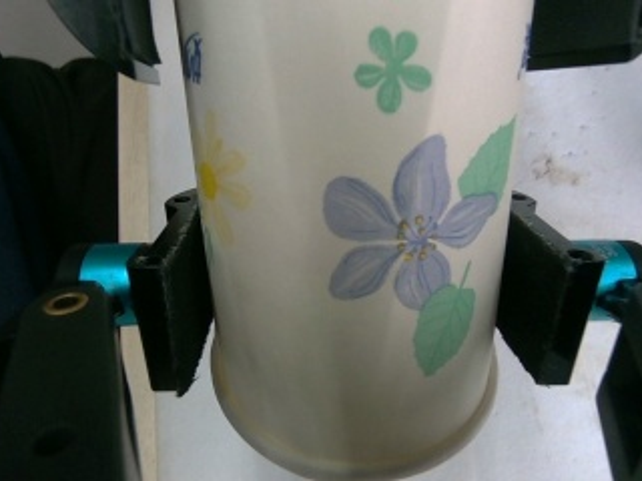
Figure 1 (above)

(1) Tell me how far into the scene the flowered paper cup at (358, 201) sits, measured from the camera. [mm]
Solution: 65 mm
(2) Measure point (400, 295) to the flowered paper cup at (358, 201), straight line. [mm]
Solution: 18 mm
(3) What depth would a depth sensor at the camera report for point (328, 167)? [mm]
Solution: 63 mm
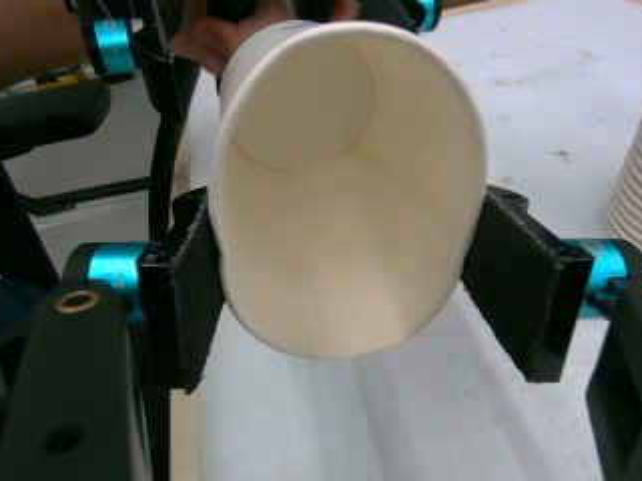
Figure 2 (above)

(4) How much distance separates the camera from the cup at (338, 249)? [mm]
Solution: 130 mm
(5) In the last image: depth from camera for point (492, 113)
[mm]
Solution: 354 mm
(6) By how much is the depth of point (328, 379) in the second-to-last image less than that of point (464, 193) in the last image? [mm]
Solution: 23 mm
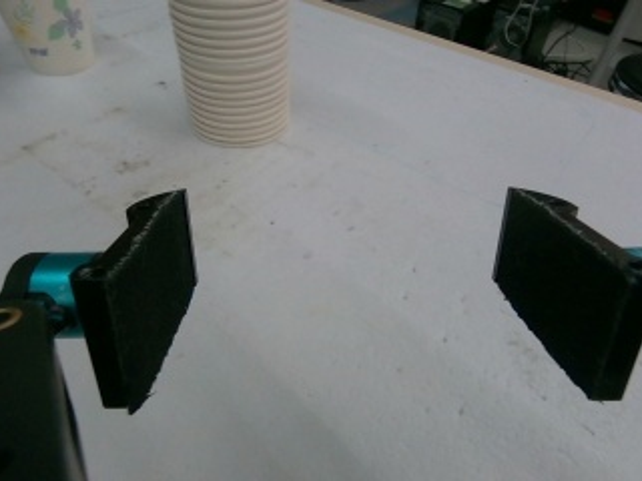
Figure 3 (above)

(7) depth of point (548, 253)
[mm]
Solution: 95 mm
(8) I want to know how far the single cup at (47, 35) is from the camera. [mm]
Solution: 333 mm
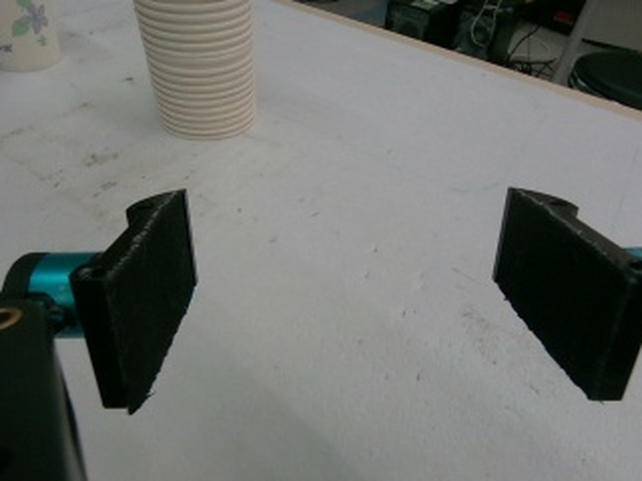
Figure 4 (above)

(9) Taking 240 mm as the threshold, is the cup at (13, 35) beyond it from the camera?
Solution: Yes
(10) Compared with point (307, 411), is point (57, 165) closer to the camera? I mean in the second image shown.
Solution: No
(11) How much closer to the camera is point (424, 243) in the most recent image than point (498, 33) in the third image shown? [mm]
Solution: 1300 mm
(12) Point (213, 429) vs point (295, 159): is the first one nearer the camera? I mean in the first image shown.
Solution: No
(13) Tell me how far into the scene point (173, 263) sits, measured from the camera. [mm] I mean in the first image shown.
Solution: 76 mm
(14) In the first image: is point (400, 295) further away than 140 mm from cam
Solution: No
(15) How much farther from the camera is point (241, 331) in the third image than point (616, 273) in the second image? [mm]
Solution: 117 mm
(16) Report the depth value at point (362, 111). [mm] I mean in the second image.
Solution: 143 mm
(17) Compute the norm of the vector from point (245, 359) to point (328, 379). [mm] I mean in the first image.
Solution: 17 mm
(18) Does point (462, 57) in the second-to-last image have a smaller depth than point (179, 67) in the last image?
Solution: No
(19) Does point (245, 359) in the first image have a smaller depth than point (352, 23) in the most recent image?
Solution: Yes
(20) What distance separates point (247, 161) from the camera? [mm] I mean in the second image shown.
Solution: 153 mm
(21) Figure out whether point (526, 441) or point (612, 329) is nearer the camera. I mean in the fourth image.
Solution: Point (612, 329)
